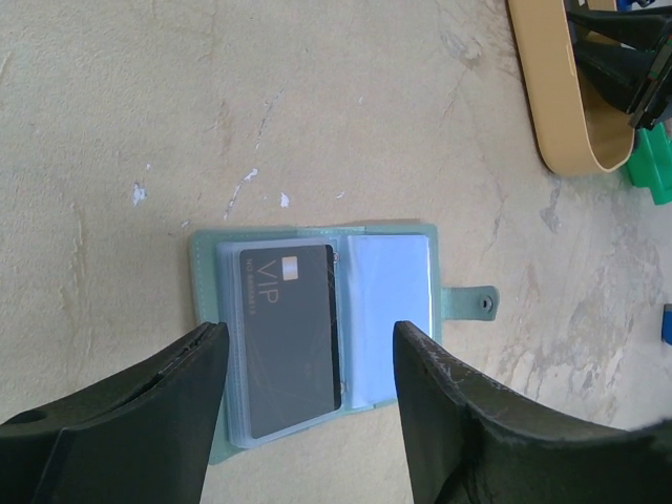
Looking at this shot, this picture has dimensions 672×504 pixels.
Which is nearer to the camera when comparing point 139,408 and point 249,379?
point 139,408

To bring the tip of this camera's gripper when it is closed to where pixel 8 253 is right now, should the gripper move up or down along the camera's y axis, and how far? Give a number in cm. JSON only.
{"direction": "up", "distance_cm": 2.6}

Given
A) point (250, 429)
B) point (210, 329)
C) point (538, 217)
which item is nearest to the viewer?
point (210, 329)

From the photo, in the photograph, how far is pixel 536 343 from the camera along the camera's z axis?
0.376m

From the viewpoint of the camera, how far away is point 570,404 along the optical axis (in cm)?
41.2

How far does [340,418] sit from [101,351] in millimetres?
131

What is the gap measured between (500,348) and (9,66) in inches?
13.22

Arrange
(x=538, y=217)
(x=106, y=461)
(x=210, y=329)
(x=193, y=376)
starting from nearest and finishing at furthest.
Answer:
(x=106, y=461)
(x=193, y=376)
(x=210, y=329)
(x=538, y=217)

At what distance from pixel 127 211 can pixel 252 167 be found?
63mm

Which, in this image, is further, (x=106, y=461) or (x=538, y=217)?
(x=538, y=217)

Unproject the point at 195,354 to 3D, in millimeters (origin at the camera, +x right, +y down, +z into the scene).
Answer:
(-34, 25, 110)

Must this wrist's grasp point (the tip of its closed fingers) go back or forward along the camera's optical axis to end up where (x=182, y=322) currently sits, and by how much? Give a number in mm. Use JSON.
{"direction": "forward", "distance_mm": 49}

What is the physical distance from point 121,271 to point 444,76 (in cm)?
24.4

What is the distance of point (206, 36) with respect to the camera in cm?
20.7

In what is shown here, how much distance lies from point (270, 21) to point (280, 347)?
0.162 metres

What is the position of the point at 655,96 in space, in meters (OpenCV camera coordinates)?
(0.236, -0.115, 0.333)

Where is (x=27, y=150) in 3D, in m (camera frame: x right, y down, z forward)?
(-0.113, -0.037, 0.164)

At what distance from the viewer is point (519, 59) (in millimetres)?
369

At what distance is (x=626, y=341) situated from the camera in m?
0.492

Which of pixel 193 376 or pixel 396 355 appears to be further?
pixel 396 355

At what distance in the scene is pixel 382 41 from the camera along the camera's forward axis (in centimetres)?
27.6

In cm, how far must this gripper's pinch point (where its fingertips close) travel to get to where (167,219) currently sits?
8.9

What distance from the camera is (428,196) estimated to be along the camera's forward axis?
11.73 inches

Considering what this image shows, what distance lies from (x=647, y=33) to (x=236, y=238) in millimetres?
329

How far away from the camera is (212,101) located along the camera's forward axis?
208mm

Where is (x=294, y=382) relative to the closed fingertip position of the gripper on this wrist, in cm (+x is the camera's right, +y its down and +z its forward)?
(-1.1, 3.6, 6.7)

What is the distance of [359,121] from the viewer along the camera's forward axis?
26.2cm
